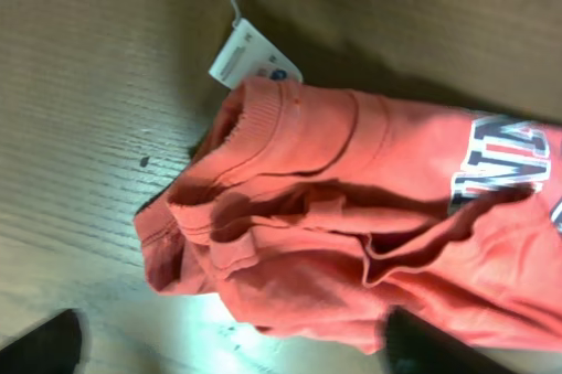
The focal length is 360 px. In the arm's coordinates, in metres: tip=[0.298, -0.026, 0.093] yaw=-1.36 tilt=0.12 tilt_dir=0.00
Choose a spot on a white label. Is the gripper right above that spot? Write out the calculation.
White label: at (248, 56)
Where the gripper would land: (228, 223)
Error right in the picture ~ 0.009 m
Error up in the picture ~ 0.071 m
Picture right, in the arm's axes = (cos(yaw), sin(yaw)) = (cos(-1.36), sin(-1.36)) = (0.209, -0.978)
Picture up, in the arm's axes = (-sin(yaw), cos(yaw)) = (0.978, 0.209)
Move = error right * picture right + error up * picture up = 0.009 * (0.209, -0.978) + 0.071 * (0.978, 0.209) = (0.071, 0.006) m
Target = tip + move = (0.298, -0.026) + (0.071, 0.006) = (0.369, -0.020) m
Distance to move = sqrt(0.071**2 + 0.006**2) = 0.071 m
Lined up (within 0.02 m)? 0.071 >= 0.02, so no
